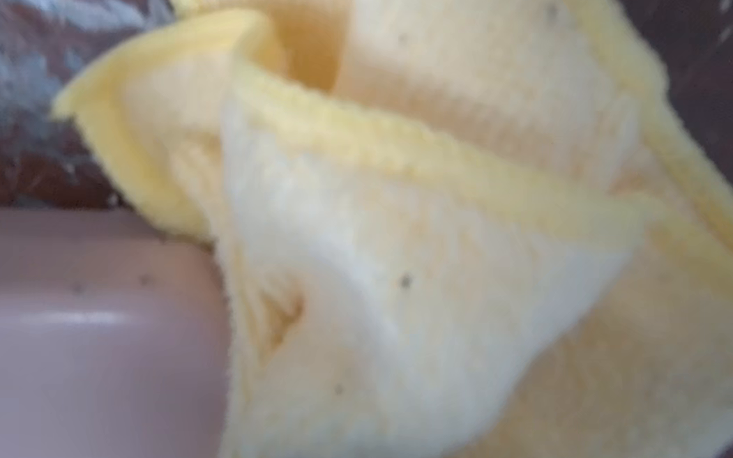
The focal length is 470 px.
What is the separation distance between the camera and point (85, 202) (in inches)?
3.39

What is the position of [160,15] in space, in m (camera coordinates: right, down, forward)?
(-0.035, -0.034, 0.073)

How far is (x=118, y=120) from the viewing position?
0.247 ft

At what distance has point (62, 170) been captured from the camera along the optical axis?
0.083 meters

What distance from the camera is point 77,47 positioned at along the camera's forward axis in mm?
73

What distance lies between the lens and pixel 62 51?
0.240ft

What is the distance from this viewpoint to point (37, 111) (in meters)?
0.077

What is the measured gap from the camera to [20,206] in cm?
8.5

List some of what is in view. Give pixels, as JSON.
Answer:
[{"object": "bunched yellow microfibre cloth", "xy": [421, 249]}]

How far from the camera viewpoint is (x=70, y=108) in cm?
7.7
